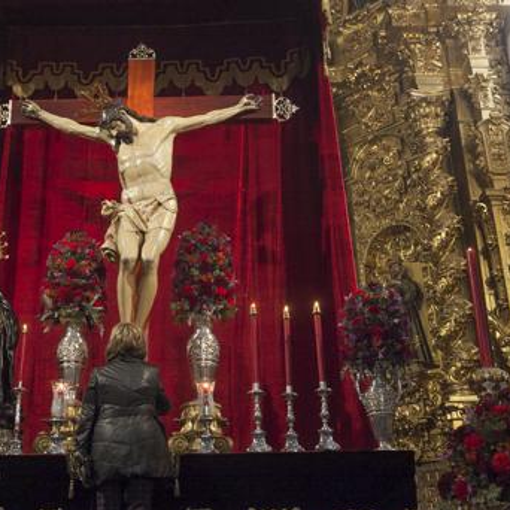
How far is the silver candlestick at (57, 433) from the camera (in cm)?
462.3
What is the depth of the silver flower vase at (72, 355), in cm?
501.6
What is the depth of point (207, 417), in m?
4.68
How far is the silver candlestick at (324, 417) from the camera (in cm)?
437.5
